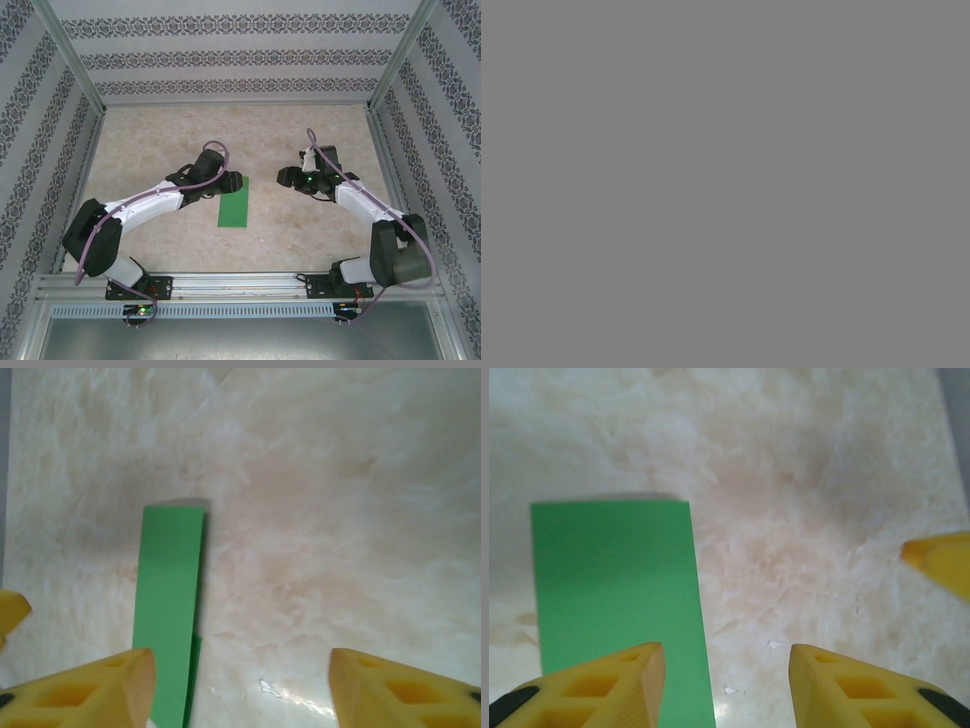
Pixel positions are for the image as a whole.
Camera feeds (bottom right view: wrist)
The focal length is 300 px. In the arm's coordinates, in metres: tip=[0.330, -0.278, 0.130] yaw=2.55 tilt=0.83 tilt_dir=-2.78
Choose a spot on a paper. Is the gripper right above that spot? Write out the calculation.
Paper: at (612, 578)
Where the gripper would land: (630, 631)
Offset right in the picture: about -0.014 m
Offset up in the picture: about 0.034 m
Picture right, in the arm's axes = (cos(yaw), sin(yaw)) = (cos(2.55), sin(2.55)) = (-0.830, 0.558)
Picture up, in the arm's axes = (-sin(yaw), cos(yaw)) = (-0.558, -0.830)
Move = offset right * picture right + offset up * picture up = -0.014 * (-0.830, 0.558) + 0.034 * (-0.558, -0.830) = (-0.007, -0.036) m
New position = tip + move = (0.330, -0.278) + (-0.007, -0.036) = (0.323, -0.314) m
Distance to move = sqrt((-0.007)^2 + (-0.036)^2) = 0.037 m
Lined up (within 0.02 m)? 0.037 >= 0.02, so no
